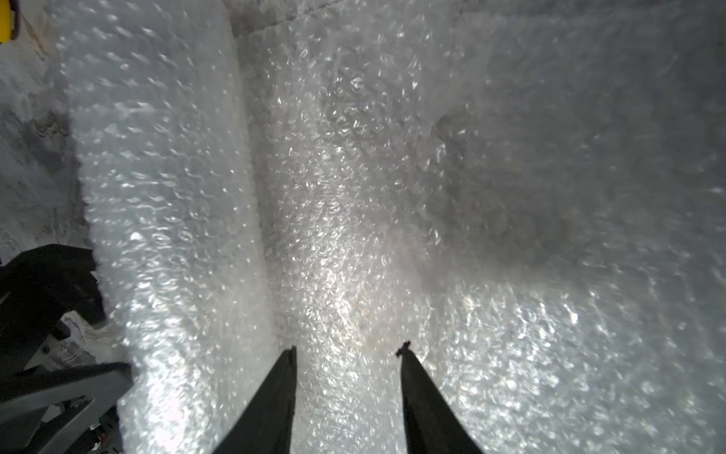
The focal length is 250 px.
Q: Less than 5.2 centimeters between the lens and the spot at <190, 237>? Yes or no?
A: No.
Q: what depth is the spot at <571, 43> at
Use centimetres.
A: 10.0 centimeters.
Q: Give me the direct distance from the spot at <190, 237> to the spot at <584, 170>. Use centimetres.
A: 18.0 centimeters.
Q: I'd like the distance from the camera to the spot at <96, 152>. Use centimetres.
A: 11.0 centimeters.
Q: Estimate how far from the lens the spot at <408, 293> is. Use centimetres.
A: 14.5 centimeters.
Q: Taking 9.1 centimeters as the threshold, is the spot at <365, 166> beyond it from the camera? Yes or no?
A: Yes.
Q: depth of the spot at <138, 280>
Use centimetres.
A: 12.1 centimeters.
